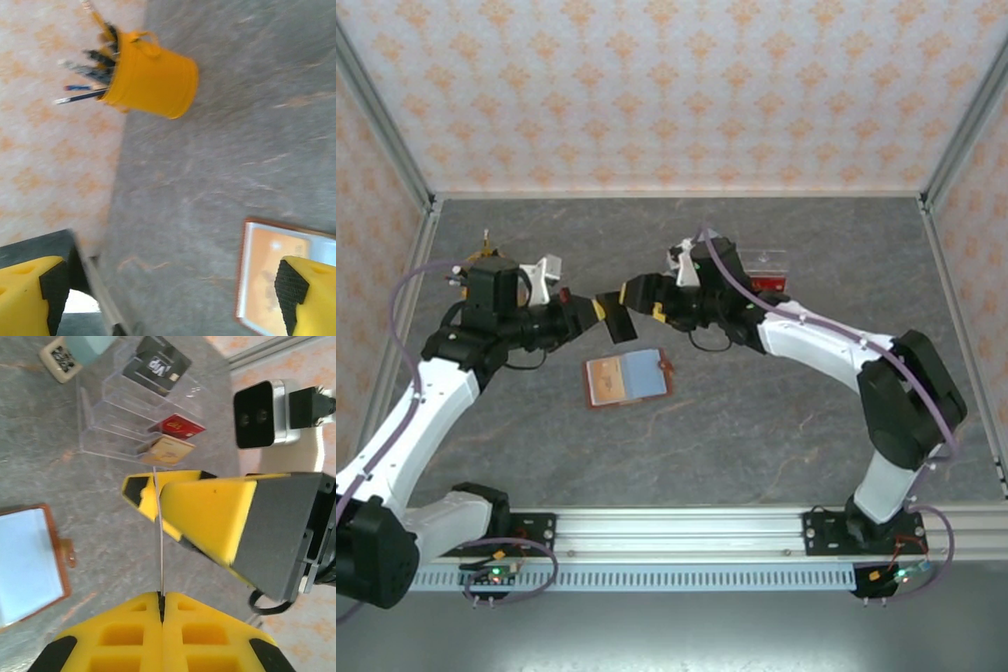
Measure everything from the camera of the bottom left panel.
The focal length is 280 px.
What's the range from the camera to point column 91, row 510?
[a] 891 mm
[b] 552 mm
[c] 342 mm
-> [c] 342 mm
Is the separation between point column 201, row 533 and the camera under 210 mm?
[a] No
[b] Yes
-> [b] Yes
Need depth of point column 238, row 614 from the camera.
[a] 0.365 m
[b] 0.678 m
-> [b] 0.678 m
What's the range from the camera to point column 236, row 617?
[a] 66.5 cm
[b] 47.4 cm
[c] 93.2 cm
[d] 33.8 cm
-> [a] 66.5 cm
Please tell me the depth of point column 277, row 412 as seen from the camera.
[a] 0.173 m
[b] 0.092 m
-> [a] 0.173 m
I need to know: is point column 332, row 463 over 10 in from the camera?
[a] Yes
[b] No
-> [a] Yes
